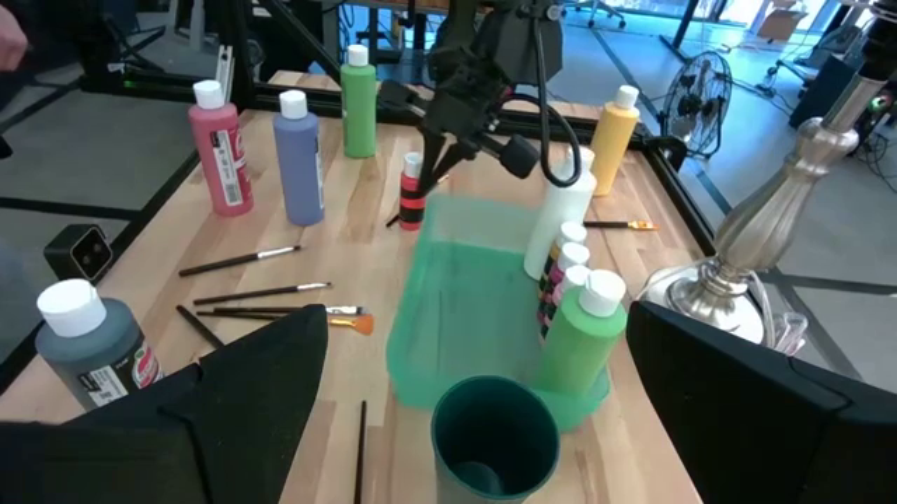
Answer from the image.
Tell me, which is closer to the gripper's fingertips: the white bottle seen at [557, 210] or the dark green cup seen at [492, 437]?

the dark green cup

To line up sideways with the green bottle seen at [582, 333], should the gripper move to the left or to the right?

right

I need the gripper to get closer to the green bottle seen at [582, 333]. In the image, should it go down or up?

down

